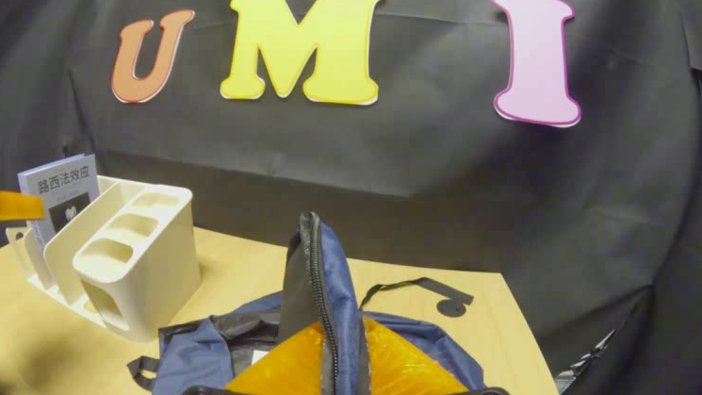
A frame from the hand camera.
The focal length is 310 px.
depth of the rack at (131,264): 29.5 centimeters
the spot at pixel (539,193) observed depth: 51.8 centimeters
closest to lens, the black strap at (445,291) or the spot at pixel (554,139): the spot at pixel (554,139)
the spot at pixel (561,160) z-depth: 48.0 centimeters
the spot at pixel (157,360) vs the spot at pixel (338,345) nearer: the spot at pixel (338,345)
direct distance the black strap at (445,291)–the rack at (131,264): 53.0 centimeters
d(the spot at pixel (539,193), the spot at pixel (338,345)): 55.5 centimeters
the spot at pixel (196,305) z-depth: 43.6 centimeters
